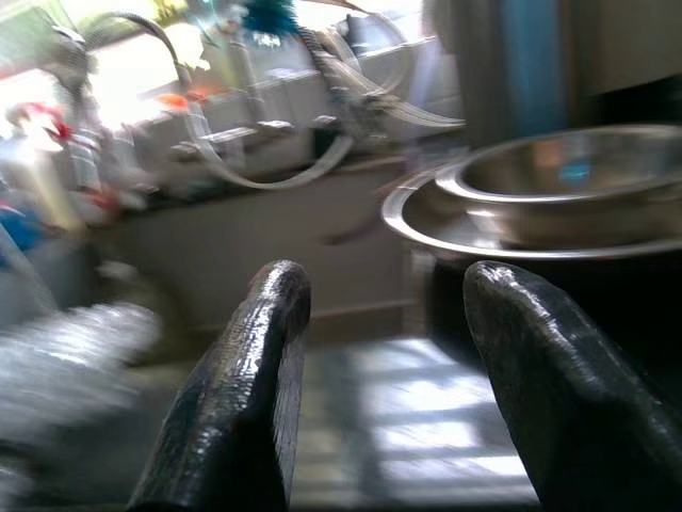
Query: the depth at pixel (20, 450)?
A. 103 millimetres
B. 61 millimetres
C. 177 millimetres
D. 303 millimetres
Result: C
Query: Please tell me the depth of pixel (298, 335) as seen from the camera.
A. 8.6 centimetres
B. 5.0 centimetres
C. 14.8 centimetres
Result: A
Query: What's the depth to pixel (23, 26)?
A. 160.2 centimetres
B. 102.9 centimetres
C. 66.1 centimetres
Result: C
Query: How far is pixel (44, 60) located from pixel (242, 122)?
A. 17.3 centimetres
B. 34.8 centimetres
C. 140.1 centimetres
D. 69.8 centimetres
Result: B
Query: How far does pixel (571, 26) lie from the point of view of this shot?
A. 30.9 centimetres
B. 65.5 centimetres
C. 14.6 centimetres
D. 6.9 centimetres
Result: A
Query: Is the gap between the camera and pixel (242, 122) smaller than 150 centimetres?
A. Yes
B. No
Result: A
